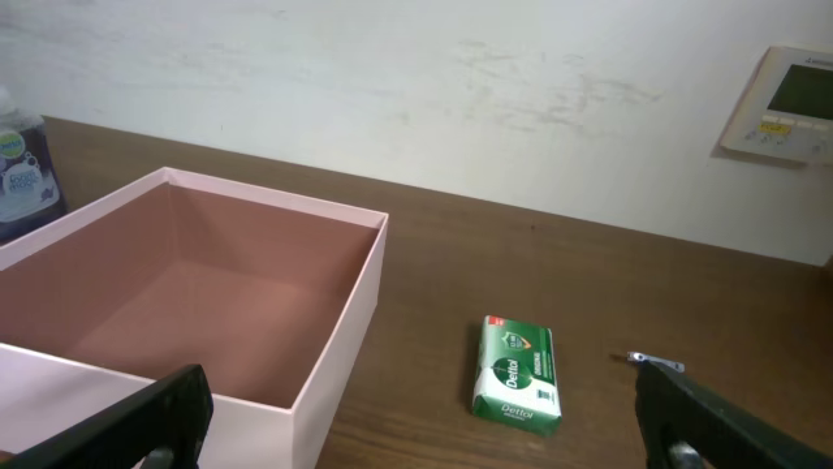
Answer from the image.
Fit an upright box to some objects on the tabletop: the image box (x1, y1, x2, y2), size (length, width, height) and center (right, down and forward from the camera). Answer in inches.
green Dettol soap box: [472, 315, 561, 435]; [3.2, 2.2, 1.1]; [2.8, 4.1, 12.4] in

